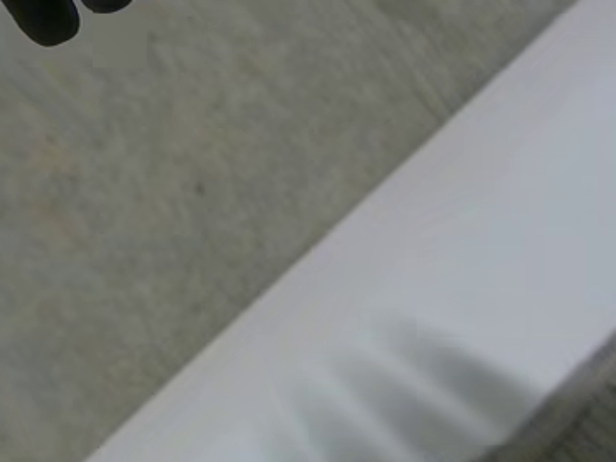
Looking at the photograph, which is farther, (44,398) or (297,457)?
(44,398)

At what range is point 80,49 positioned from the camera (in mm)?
498

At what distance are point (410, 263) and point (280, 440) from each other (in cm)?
12.7

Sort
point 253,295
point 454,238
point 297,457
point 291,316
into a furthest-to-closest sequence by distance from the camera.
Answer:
point 253,295
point 291,316
point 454,238
point 297,457

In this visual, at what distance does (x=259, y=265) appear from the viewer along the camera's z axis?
0.553 metres

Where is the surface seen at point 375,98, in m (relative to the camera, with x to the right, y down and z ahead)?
(0.058, -0.115, 0.569)

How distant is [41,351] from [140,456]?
0.127 meters

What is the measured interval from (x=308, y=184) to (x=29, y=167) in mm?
219

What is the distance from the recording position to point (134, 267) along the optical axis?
526 millimetres

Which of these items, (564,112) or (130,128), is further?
(130,128)

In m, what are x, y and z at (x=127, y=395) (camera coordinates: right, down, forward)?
(-0.144, 0.131, 0.532)

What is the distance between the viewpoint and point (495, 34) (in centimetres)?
59.5

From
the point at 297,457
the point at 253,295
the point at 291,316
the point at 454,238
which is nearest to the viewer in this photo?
the point at 297,457

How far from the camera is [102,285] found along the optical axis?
0.520 m

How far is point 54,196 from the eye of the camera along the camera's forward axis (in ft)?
1.654

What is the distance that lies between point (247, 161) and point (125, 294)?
144 millimetres

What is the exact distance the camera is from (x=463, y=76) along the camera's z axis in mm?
590

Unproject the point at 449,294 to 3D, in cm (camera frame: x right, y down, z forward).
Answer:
(7.0, 3.1, 33.0)

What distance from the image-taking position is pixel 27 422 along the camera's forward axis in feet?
1.688

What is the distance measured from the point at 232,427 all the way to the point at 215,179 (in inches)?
8.68

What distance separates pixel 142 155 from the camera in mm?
519

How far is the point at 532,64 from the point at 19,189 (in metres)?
0.420
